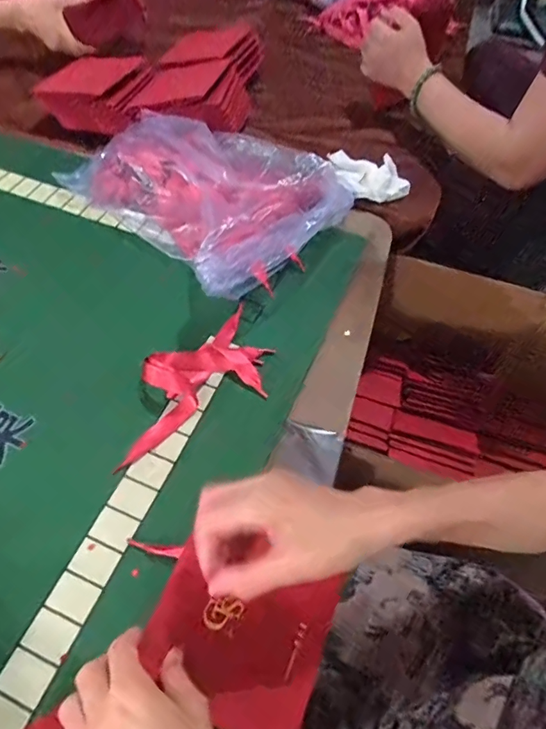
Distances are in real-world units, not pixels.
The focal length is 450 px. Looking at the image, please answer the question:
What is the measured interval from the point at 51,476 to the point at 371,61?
809 millimetres

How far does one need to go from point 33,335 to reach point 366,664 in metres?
0.534

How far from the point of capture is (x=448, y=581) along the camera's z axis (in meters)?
0.527

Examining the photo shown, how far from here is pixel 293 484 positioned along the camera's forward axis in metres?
0.329

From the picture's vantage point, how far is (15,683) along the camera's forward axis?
13.98 inches

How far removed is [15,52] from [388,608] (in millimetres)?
1114

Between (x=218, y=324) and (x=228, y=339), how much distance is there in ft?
0.129

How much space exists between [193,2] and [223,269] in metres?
1.130

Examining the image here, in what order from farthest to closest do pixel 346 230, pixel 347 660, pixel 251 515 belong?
1. pixel 346 230
2. pixel 347 660
3. pixel 251 515

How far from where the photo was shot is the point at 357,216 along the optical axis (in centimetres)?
62.9

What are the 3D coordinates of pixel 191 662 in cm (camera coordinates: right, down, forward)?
(-6.5, 23.7, 35.9)

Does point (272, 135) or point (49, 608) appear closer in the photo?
point (49, 608)

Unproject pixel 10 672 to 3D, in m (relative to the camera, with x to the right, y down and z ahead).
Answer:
(-0.209, 0.244, 0.359)

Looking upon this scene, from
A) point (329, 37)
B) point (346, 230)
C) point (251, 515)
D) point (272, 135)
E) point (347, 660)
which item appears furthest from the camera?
point (329, 37)

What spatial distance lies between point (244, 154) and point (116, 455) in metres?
0.438

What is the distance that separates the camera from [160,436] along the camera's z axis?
0.466 m

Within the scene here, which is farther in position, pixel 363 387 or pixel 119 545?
pixel 363 387

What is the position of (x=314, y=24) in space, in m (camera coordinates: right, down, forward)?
(0.094, -0.771, 1.026)

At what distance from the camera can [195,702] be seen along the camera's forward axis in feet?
0.992

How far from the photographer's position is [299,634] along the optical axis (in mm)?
373

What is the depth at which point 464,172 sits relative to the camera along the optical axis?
73.1 cm

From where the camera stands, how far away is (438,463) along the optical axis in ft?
2.383

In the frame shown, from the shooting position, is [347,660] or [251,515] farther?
[347,660]
